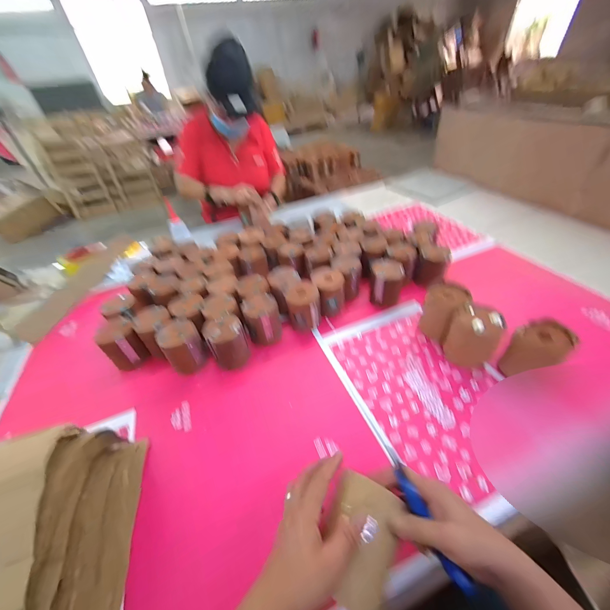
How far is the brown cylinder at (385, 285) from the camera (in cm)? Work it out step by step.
Edge pixels: (387, 257), (387, 307)
True span ~ 13.0 cm
Span in the image = 307 - 257 = 50 px
Focal length ~ 270 px
Distance from the camera = focal length * true span / span in the image = 270 * 13.0 / 50 = 70.2 cm
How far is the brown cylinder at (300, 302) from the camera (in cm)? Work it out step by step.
Edge pixels: (302, 279), (302, 331)
True span ~ 12.7 cm
Span in the image = 331 - 279 = 52 px
Distance from the camera = focal length * true span / span in the image = 270 * 12.7 / 52 = 65.9 cm
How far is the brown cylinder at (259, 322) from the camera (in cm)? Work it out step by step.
Edge pixels: (255, 294), (270, 344)
True span ~ 12.6 cm
Span in the image = sqrt((270 - 255)**2 + (344 - 294)**2) = 52 px
Distance from the camera = focal length * true span / span in the image = 270 * 12.6 / 52 = 65.4 cm
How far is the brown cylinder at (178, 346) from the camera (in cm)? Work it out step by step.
Edge pixels: (168, 321), (197, 371)
True span ~ 13.0 cm
Span in the image = sqrt((197 - 168)**2 + (371 - 321)**2) = 58 px
Distance from the camera = focal length * true span / span in the image = 270 * 13.0 / 58 = 60.5 cm
